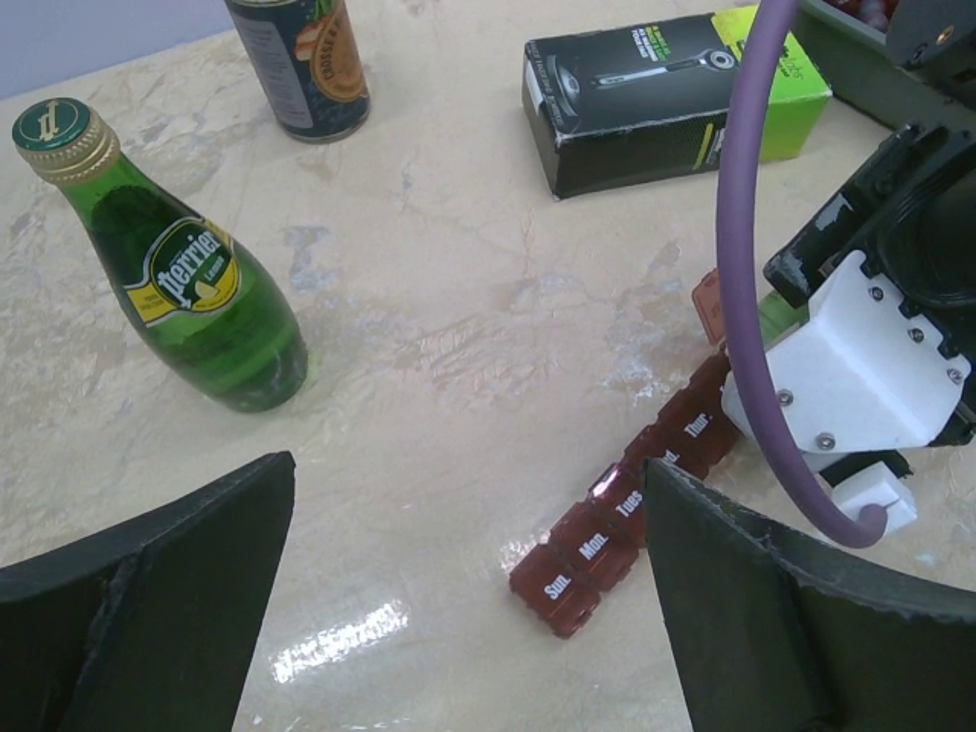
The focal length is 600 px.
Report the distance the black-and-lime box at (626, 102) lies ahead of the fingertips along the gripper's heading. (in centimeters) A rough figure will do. 30 centimeters
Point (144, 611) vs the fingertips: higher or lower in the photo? Lower
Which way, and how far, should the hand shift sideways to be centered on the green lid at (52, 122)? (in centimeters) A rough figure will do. 14 centimeters to the left
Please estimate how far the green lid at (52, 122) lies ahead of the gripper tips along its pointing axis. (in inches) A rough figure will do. 4 inches
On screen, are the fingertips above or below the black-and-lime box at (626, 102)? Below
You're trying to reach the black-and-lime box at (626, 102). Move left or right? Right
